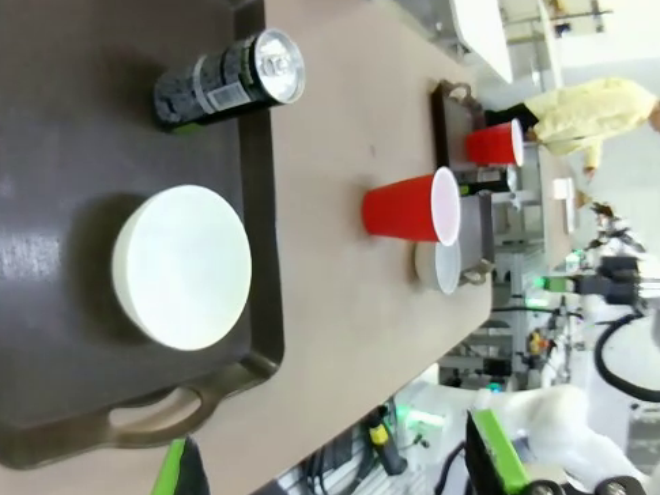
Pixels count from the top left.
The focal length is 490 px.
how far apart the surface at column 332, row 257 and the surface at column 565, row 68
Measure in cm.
Around 363.1 cm, point to point.
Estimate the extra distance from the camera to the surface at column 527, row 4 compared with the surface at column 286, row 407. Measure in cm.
About 330.4 cm.
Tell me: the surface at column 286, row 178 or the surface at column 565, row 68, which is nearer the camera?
The surface at column 286, row 178 is closer.
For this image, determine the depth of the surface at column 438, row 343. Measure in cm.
Close to 93.9 cm.
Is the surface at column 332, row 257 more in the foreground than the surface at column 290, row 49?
No.
